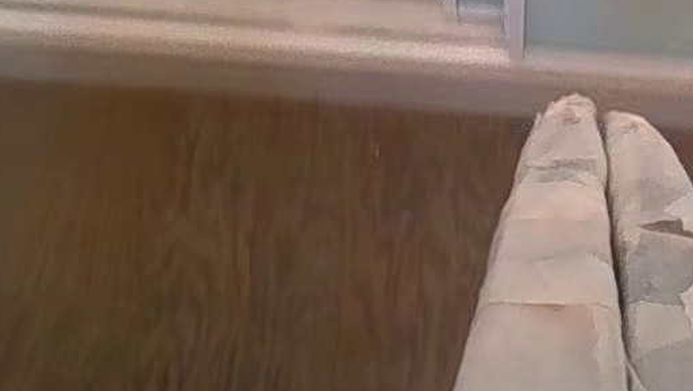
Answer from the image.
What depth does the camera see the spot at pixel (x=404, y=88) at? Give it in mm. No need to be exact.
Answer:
807 mm
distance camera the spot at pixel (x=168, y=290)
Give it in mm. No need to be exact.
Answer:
792 mm
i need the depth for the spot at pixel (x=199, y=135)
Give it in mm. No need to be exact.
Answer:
852 mm
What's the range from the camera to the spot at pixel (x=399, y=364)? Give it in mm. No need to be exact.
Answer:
733 mm
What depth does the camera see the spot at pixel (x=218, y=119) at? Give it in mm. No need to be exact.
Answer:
856 mm
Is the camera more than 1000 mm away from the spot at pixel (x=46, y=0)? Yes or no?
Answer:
No
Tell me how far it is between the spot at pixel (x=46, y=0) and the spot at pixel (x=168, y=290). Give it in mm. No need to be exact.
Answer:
287 mm
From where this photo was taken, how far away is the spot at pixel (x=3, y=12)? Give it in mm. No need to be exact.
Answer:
848 mm
